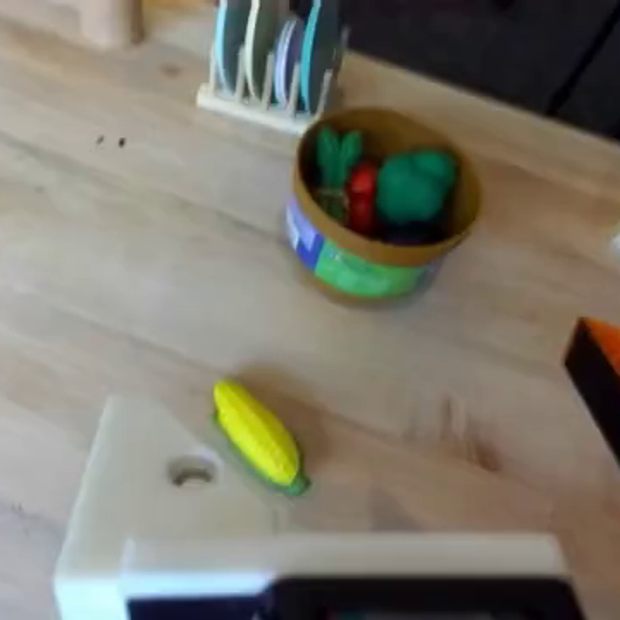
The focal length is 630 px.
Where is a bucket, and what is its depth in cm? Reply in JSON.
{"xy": [364, 269], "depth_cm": 44.1}
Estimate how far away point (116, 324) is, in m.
0.464
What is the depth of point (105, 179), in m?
0.531
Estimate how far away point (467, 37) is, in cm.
220.5
